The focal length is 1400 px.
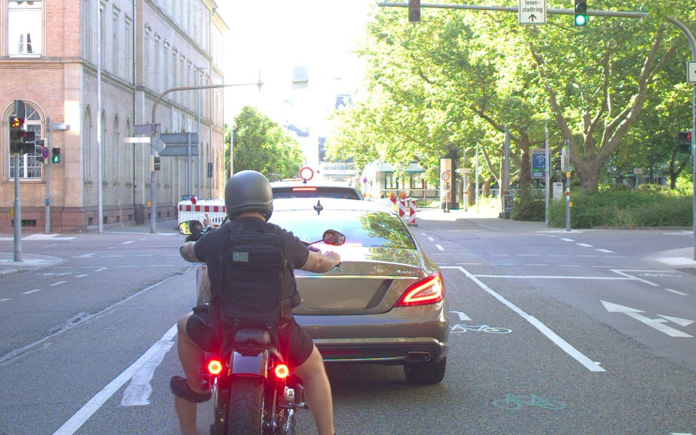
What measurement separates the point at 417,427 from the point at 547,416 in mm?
1102

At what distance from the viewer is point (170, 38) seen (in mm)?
66121

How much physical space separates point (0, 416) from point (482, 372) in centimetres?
407

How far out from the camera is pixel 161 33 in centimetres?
6339

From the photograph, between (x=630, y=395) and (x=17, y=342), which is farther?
(x=17, y=342)

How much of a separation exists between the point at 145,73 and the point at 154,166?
158 inches

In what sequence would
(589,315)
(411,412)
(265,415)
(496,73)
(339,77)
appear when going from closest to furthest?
(265,415), (411,412), (589,315), (339,77), (496,73)

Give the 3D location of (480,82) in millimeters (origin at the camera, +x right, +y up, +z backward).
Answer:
(6601, 6706, -69543)

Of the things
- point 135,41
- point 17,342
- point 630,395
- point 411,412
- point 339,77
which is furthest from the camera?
point 135,41

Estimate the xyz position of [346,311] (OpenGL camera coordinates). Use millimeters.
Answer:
(-12, -650, -9722)

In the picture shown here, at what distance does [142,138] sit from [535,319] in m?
37.2

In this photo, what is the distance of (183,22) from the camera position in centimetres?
7071

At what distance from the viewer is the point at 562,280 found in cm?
2380

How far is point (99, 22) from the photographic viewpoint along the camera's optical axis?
50661 millimetres

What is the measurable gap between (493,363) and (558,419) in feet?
9.87

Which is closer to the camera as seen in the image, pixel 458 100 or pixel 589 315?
pixel 589 315

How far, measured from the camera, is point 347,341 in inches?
377

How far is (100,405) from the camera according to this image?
9984 millimetres

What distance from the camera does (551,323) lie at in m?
15.9

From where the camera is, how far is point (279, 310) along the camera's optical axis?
23.2 feet

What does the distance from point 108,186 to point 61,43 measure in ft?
19.5

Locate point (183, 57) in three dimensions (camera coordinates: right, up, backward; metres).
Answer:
(-8.35, 8.05, -70.81)

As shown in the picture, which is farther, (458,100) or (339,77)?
(458,100)
